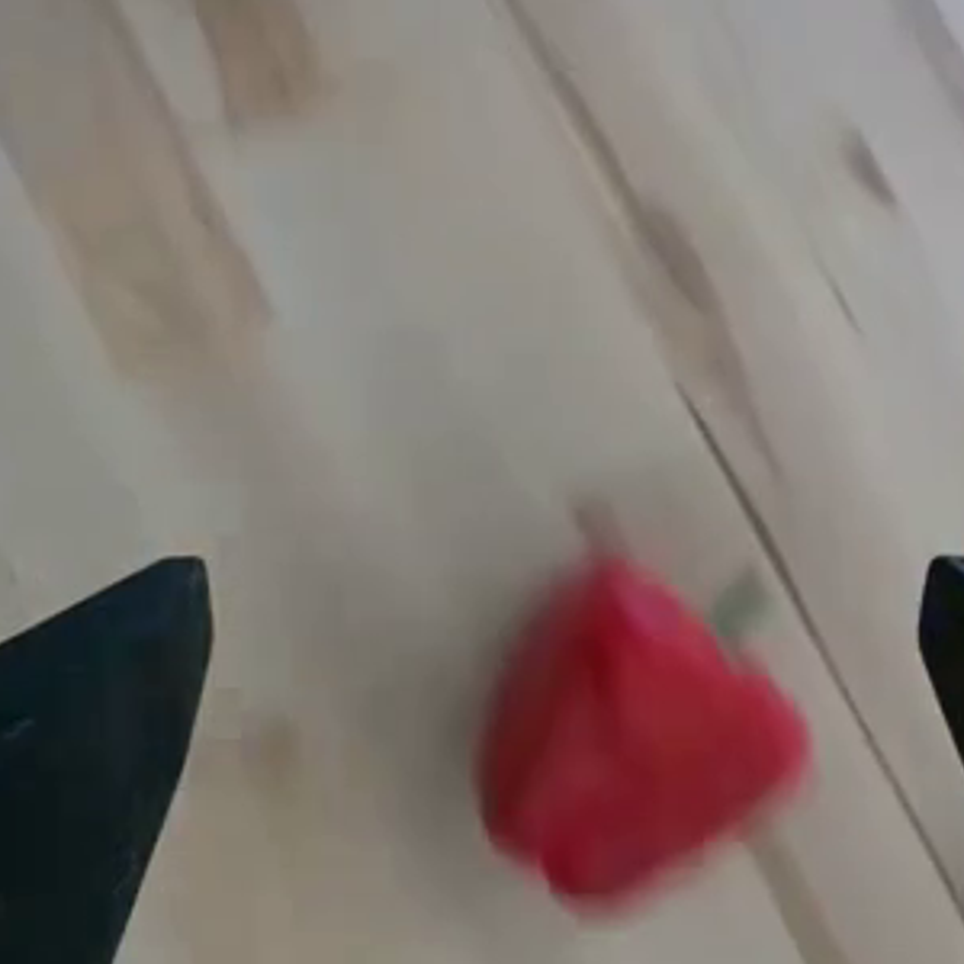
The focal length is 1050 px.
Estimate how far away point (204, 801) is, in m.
0.257
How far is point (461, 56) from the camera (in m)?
0.293
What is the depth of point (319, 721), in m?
0.264
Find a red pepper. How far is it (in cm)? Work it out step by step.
Location: (644, 737)
Edge pixels: (519, 860), (715, 639)
Apparent size = sqrt((715 - 519)**2 + (860 - 639)**2) = 295 px
Actual size ~ 6.5 cm
Distance from the camera = focal length * actual size / apparent size = 1050 * 6.5 / 295 = 23.1 cm
